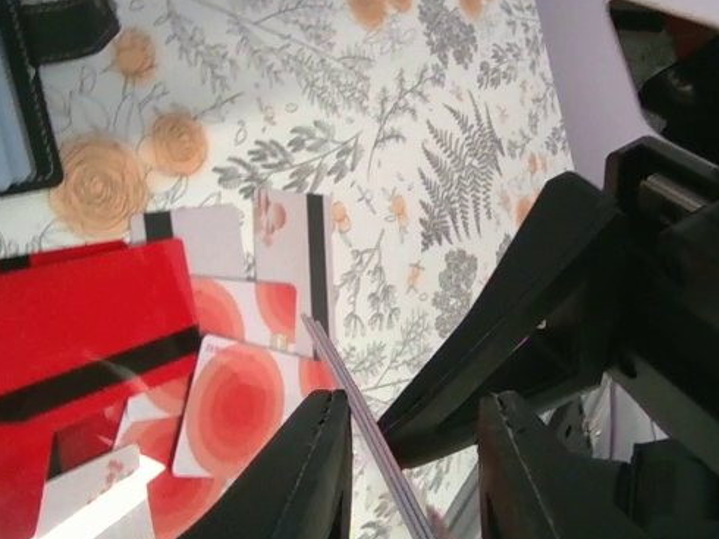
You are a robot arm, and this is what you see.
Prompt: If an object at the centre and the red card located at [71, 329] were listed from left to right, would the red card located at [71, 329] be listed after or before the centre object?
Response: Before.

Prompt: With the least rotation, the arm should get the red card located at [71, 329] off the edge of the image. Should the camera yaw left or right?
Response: Right.

